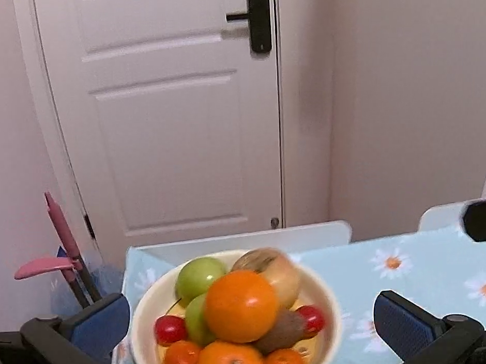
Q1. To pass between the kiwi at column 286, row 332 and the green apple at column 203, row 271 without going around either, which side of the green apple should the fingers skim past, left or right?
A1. right

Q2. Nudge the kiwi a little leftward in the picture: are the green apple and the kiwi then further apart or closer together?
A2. closer together

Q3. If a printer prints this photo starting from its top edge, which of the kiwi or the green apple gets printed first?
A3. the green apple

